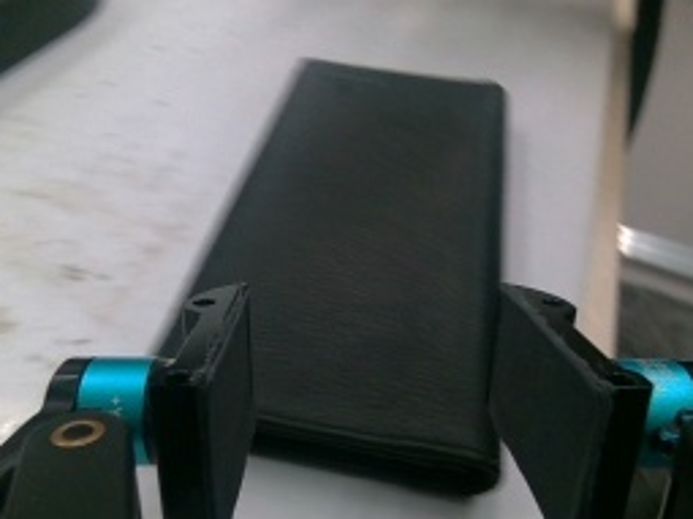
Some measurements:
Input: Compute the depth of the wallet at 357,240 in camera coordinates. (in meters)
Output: roughly 0.199 meters
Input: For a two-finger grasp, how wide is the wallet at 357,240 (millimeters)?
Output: roughly 97 millimeters
